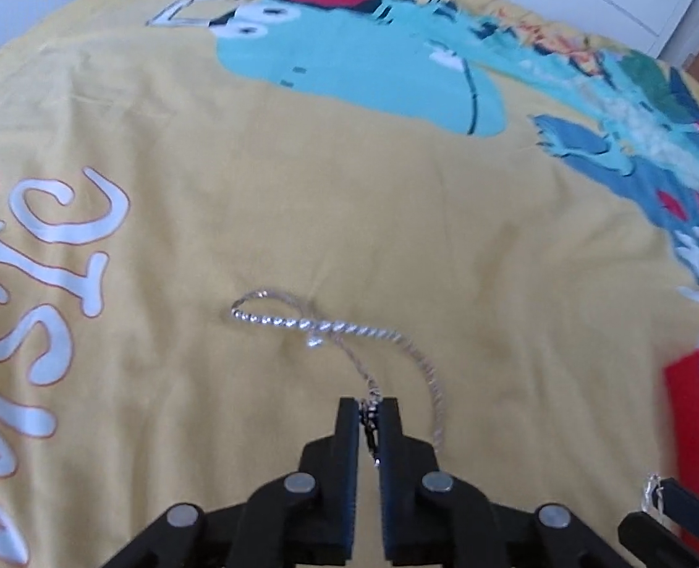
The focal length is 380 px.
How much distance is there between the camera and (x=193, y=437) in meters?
0.15

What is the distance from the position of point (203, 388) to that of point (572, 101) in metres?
0.56

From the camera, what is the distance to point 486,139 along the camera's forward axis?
31.0 centimetres

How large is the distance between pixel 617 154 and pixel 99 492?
58.0cm

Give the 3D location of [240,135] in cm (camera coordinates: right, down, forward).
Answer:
(-8.0, -10.9, 25.4)

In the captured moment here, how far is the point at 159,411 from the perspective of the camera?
0.15m

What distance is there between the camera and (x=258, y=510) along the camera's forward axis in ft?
0.22

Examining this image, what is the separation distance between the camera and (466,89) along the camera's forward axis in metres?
0.36

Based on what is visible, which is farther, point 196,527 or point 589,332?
point 589,332

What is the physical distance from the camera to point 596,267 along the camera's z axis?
253mm

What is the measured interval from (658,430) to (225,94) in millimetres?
425

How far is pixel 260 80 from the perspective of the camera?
298 millimetres

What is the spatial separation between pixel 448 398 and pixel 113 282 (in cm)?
18.8

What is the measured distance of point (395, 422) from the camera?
0.10 metres

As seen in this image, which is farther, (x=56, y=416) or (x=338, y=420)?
(x=56, y=416)

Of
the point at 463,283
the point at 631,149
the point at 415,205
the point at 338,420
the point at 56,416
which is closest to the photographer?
the point at 338,420

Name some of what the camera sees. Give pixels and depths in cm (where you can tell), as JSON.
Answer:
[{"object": "red box", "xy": [683, 388], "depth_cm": 19.3}, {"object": "thin silver chain necklace", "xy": [313, 326]}, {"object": "yellow bedspread", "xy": [251, 190], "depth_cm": 22.7}]

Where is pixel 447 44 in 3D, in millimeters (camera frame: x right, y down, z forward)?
(129, -334, 439)
